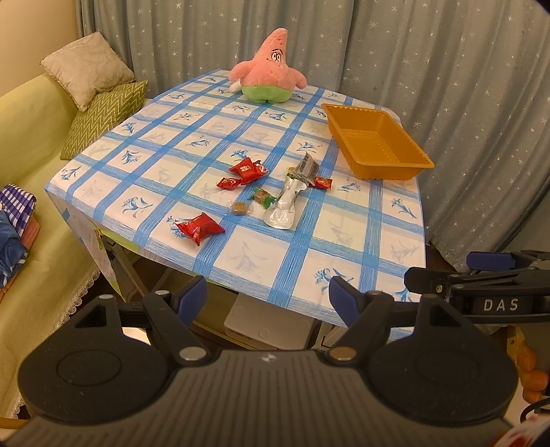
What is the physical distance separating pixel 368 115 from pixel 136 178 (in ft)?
2.057

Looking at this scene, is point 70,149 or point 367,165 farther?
point 70,149

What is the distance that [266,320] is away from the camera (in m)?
0.774

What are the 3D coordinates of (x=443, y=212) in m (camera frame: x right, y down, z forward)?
(0.918, -0.026, 1.116)

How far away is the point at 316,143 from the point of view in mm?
620

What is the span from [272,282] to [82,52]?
4.884ft

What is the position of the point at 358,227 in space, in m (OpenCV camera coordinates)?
(0.158, 0.018, 0.434)

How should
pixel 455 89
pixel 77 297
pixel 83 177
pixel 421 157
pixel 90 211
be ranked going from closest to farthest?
pixel 90 211, pixel 83 177, pixel 421 157, pixel 455 89, pixel 77 297

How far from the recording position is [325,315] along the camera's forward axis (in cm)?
32.4

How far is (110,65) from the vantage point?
102.7cm

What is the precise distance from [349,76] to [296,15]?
351 millimetres

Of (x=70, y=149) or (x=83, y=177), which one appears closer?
(x=83, y=177)

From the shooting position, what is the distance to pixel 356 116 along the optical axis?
658 millimetres

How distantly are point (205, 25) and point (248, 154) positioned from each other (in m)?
0.849

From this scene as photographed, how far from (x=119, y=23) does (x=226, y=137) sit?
4.002ft

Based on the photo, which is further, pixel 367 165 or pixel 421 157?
pixel 421 157

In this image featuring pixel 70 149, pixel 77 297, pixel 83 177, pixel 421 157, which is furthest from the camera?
pixel 70 149

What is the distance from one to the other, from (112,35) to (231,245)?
1.543 meters

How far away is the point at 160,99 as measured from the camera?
737 millimetres

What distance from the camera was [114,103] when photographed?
95.2 centimetres

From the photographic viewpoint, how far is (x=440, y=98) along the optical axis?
0.828 metres

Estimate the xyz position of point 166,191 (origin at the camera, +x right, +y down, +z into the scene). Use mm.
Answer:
(-191, -50, 453)

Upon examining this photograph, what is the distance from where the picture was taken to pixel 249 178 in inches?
18.34
